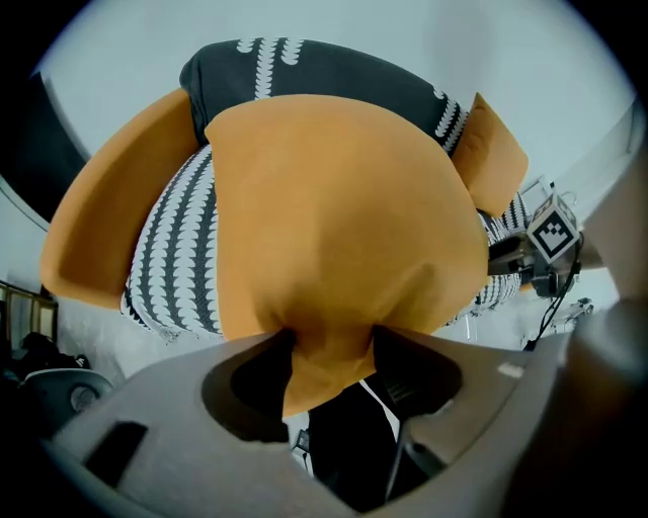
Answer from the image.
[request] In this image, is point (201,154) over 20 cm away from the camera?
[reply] Yep.
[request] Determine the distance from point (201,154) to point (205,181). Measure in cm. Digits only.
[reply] 15.3
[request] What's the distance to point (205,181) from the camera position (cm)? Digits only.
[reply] 34.3
